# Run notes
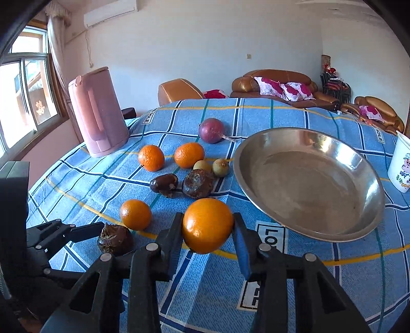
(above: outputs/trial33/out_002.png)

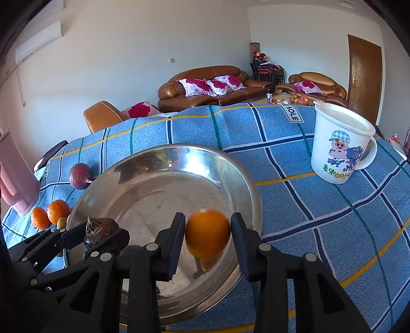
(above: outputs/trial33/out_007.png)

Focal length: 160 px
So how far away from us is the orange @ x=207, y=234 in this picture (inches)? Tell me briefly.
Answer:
Approximately 4 inches.
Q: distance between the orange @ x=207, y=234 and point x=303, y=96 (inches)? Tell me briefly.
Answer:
Roughly 83 inches.
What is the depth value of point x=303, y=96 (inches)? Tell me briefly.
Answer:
59 inches from the camera.
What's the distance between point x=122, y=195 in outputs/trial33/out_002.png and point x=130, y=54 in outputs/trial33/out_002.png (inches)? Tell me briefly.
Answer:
Close to 95 inches.
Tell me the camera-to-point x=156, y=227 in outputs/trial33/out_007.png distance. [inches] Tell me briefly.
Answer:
7 inches or so.
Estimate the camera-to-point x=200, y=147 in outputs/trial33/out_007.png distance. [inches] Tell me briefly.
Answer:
Point x=200, y=147 in outputs/trial33/out_007.png sits about 8 inches away.
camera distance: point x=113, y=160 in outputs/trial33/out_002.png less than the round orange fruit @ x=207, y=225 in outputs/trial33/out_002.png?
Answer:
nope
